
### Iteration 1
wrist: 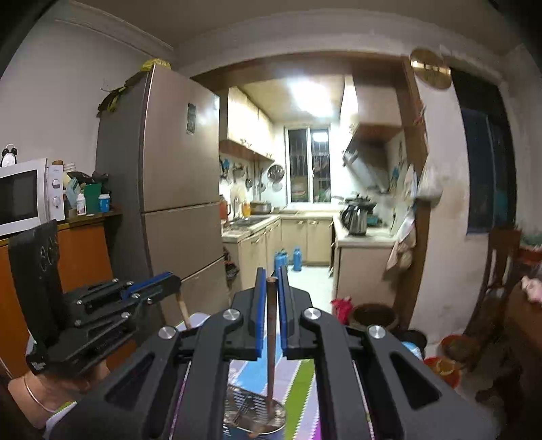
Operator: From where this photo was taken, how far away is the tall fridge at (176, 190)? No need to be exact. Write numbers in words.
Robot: eighty-nine centimetres
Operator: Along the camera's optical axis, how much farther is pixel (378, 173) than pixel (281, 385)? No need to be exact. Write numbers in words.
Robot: one hundred forty-nine centimetres
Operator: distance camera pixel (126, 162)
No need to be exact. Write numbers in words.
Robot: seventy-five centimetres
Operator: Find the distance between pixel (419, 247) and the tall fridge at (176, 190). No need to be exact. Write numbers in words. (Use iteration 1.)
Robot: one hundred forty-five centimetres
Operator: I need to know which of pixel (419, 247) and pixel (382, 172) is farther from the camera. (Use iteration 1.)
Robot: pixel (382, 172)

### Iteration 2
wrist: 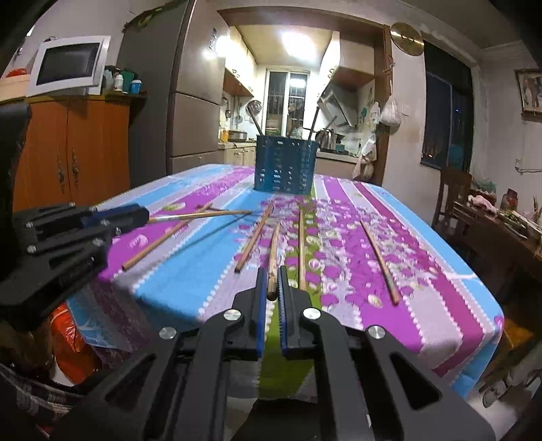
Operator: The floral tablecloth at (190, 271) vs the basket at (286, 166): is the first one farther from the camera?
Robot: no
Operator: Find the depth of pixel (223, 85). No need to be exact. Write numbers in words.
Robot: two hundred forty centimetres
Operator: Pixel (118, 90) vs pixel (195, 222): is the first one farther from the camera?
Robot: yes
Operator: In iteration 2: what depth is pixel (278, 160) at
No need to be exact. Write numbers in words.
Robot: forty-eight centimetres
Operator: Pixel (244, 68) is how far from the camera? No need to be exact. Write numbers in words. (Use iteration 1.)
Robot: one hundred eighteen centimetres
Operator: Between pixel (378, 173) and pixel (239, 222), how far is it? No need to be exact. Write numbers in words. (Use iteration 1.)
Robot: one hundred sixty-seven centimetres
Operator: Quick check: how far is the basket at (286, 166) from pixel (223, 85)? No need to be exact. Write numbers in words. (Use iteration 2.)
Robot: two hundred seventy-four centimetres
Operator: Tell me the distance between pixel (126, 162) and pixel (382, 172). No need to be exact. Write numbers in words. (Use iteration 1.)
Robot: two hundred twelve centimetres
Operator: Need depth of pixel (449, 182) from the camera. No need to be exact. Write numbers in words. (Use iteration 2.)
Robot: one hundred thirty-nine centimetres
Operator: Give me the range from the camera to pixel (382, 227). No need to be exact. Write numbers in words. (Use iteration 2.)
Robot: thirty-seven centimetres
